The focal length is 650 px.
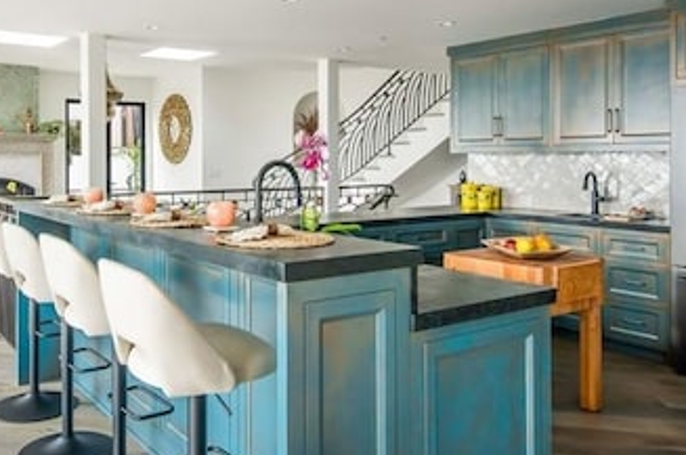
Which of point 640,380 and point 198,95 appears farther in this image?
point 198,95

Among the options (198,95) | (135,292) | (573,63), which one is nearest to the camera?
(135,292)

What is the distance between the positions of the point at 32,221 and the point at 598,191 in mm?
4403

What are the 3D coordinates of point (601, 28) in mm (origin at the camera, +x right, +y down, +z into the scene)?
(1933, -1542, 5163)

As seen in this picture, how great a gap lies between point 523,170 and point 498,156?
29 centimetres

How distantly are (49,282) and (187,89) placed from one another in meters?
7.27

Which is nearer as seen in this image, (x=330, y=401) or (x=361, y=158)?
(x=330, y=401)

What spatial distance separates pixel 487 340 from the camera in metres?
2.20

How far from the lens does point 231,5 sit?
4.29m

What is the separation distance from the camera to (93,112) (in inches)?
201

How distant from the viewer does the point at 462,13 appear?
4.79m

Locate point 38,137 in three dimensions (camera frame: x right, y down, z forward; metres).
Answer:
(-4.56, -1.34, 9.04)

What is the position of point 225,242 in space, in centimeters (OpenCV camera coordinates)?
(-37, 4, 201)

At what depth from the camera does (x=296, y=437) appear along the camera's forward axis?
1.78m

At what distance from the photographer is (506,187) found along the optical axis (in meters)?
6.37

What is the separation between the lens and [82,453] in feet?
9.71

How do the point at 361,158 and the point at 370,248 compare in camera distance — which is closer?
the point at 370,248

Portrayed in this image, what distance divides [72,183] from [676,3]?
8.31 metres

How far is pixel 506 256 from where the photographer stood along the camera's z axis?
12.7 ft

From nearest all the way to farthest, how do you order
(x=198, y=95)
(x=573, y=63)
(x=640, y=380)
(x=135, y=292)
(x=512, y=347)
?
(x=135, y=292)
(x=512, y=347)
(x=640, y=380)
(x=573, y=63)
(x=198, y=95)

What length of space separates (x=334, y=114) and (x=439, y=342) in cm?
528

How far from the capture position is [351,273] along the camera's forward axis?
6.02 feet

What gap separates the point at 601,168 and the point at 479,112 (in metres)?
1.12
